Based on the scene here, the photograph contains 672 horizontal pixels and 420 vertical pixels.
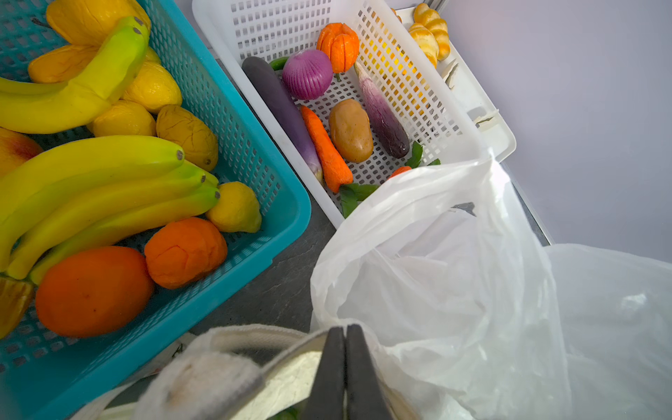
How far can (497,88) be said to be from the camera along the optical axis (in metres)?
0.527

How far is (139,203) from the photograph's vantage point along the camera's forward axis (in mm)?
216

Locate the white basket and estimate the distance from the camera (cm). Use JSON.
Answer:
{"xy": [454, 120], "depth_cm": 35.3}

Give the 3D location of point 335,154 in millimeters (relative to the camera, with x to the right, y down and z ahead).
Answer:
(-6, -69, 332)

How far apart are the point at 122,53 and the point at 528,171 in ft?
2.302

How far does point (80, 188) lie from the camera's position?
0.191m

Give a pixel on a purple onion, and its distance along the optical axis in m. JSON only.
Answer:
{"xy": [307, 74], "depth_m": 0.329}

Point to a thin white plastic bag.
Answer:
(436, 272)

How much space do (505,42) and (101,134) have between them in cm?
68.3

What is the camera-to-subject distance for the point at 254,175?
0.271 meters

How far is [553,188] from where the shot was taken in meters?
0.510

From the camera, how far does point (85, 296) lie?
0.191m

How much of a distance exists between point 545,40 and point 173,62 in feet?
2.030

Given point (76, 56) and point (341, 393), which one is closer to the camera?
point (341, 393)

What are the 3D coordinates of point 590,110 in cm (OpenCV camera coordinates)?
(45.5, -16.4, 42.6)

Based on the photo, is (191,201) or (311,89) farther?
(311,89)

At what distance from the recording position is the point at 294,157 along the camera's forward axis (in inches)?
9.52

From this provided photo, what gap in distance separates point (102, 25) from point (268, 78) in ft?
0.530

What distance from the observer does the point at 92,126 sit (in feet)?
0.799

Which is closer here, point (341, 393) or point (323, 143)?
point (341, 393)
